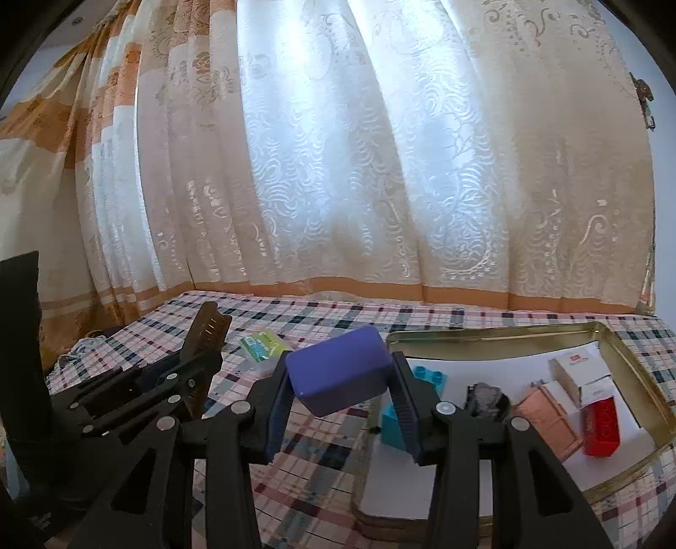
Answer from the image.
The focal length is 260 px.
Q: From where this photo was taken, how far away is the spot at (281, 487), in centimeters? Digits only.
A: 15.8
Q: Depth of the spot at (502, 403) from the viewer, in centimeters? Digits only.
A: 15.9
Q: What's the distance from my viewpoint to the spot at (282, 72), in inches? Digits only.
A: 13.6
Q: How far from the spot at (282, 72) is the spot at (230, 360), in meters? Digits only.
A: 0.504
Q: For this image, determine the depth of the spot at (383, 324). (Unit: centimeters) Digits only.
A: 38.6
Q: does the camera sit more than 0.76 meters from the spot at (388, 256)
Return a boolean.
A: False
